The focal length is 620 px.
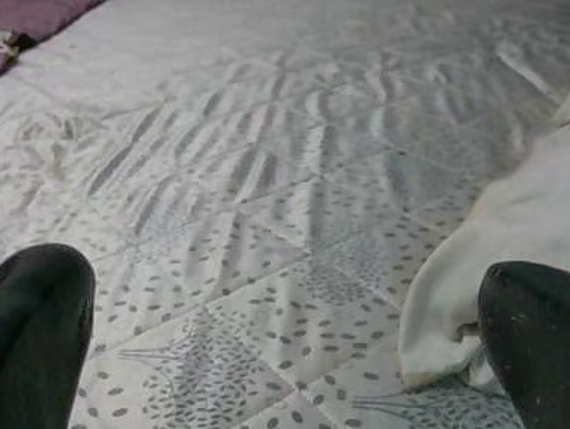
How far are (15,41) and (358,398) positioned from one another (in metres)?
0.95

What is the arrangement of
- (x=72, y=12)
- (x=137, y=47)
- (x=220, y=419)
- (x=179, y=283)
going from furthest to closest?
(x=72, y=12), (x=137, y=47), (x=179, y=283), (x=220, y=419)

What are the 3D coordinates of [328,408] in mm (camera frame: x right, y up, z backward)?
(24, -107, -334)

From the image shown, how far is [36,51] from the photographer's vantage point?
103.0 cm

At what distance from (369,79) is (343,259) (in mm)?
425

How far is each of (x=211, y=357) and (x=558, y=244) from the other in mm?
204

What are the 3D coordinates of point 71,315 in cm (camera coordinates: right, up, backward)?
(-3.2, -1.5, -8.9)

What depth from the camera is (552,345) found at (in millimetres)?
83

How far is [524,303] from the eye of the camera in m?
0.09

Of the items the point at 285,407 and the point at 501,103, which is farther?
the point at 501,103

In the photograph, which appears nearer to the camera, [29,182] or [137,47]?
[29,182]

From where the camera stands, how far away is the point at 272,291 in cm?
42.7

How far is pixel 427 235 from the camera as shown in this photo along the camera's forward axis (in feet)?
1.60

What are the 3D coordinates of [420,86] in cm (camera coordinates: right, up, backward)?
(17.0, 16.1, -79.1)

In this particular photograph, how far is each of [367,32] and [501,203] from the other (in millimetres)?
741

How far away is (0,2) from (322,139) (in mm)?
959

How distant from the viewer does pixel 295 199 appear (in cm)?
54.5

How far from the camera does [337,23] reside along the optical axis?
3.561 ft

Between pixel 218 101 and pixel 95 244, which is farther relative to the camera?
pixel 218 101

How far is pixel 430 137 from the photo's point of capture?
653 mm

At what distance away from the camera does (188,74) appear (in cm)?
87.4

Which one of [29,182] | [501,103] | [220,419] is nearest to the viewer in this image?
[220,419]

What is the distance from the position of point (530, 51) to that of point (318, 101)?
0.35m
